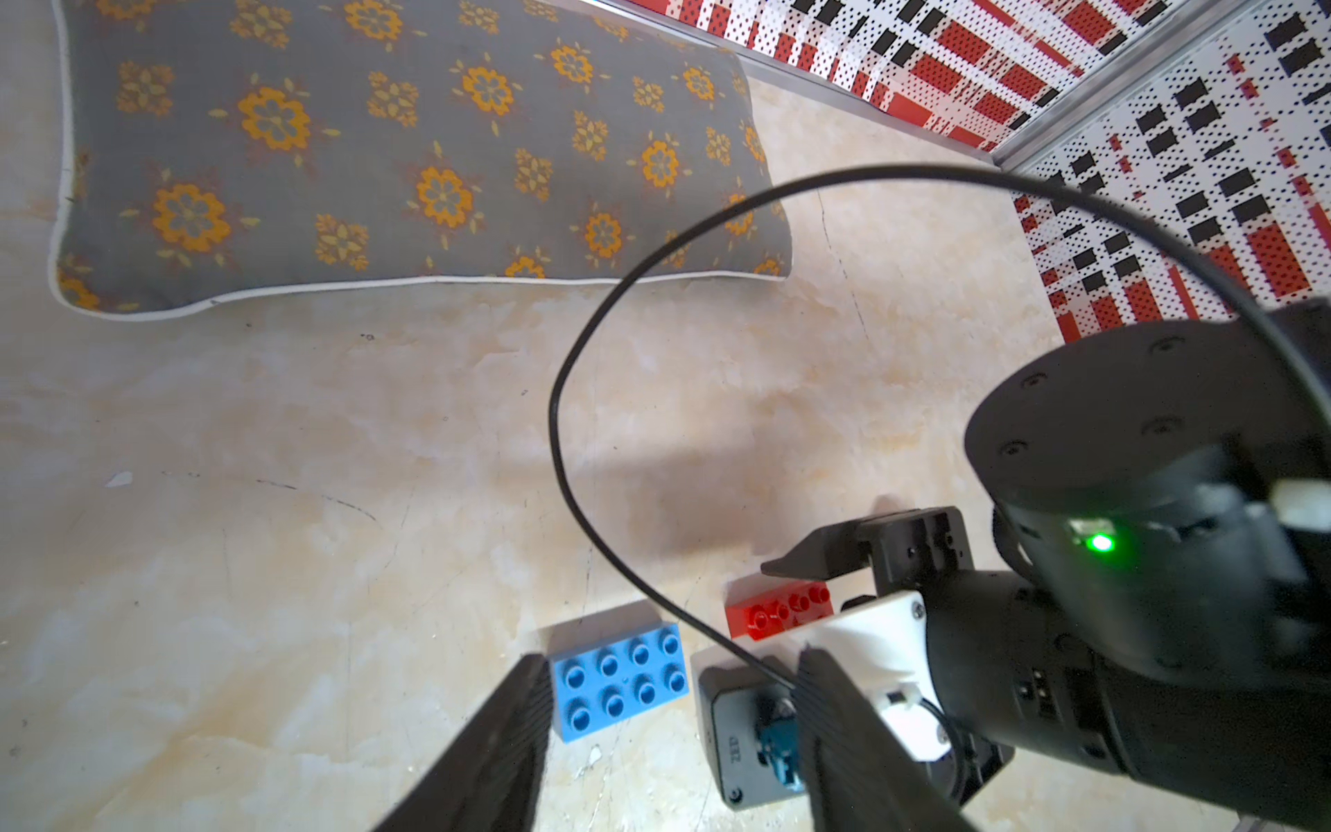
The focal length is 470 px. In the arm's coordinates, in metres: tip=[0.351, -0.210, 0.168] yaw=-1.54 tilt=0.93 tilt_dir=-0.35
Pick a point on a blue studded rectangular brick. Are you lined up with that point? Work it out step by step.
Blue studded rectangular brick: at (621, 677)
Where the gripper would land if lowered straight down: (528, 634)
Offset right in the picture ~ 0.041 m
Offset up in the picture ~ -0.017 m
Picture right, in the arm's axes = (cos(yaw), sin(yaw)) = (cos(-1.54), sin(-1.54)) = (0.031, -1.000)
Picture up, in the arm's axes = (-sin(yaw), cos(yaw)) = (1.000, 0.031)
Move = offset right * picture right + offset up * picture up = 0.041 * (0.031, -1.000) + (-0.017) * (1.000, 0.031) = (-0.016, -0.042) m
New position = tip + move = (0.351, -0.210) + (-0.016, -0.042) = (0.335, -0.252) m
Length of the move = sqrt((-0.016)**2 + (-0.042)**2) = 0.045 m
Lined up (within 0.02 m)? 0.045 >= 0.02, so no
